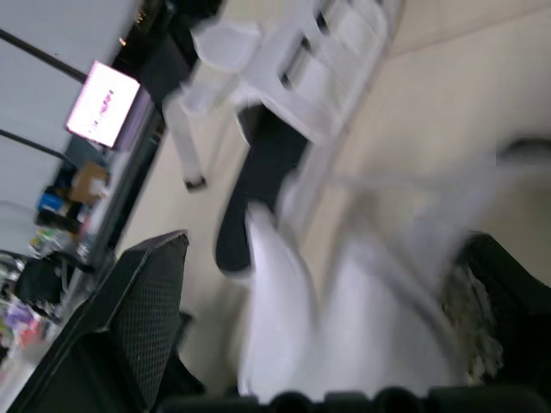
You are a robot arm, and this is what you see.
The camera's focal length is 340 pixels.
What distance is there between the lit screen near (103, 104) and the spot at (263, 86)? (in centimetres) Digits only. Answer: 119.8
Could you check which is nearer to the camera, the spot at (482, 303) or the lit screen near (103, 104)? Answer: spot at (482, 303)
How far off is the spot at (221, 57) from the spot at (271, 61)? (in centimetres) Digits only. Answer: 8.3
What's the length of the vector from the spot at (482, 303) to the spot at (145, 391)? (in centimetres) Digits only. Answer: 7.5
